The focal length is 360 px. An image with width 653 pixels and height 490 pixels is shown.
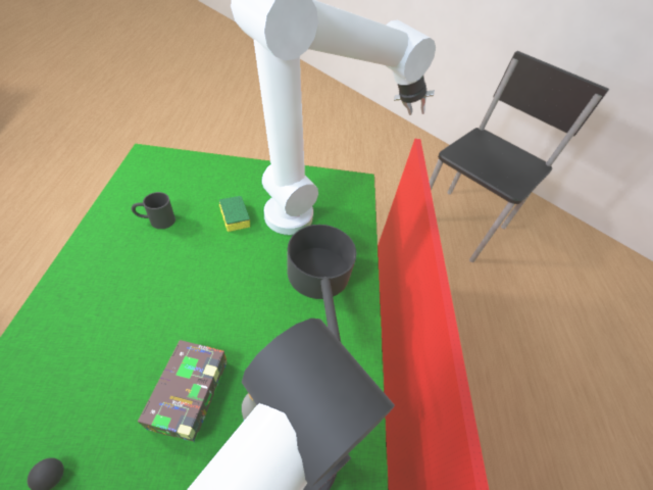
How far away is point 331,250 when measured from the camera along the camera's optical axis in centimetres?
99.3

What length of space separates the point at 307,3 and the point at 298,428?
62.6 centimetres

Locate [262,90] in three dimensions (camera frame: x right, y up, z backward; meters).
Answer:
(-0.128, 0.311, -0.721)

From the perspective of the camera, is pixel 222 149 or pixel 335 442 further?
pixel 222 149

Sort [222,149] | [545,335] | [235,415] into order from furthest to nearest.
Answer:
[222,149] > [545,335] > [235,415]

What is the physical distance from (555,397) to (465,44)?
2.00 m

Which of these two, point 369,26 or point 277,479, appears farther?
point 369,26

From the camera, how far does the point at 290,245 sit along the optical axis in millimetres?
897

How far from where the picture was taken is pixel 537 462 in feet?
4.34

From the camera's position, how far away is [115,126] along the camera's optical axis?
2.33 meters

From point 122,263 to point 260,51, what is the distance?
0.61 m

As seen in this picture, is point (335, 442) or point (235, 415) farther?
point (235, 415)

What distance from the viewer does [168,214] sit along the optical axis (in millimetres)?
963

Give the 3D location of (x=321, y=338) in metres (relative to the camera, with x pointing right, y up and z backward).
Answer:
(-0.004, -0.079, -0.304)

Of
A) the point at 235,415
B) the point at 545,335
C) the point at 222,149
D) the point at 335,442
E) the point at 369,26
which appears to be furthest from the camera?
the point at 222,149

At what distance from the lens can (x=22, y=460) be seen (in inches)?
24.50

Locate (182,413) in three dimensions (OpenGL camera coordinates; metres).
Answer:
(-0.259, -0.303, -0.643)

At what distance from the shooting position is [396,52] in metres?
0.85

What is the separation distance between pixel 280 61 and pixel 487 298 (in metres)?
1.55

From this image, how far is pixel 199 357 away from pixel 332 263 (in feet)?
1.34

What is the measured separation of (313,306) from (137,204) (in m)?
0.54

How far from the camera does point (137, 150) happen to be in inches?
46.49

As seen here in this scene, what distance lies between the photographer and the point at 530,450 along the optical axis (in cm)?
134.8
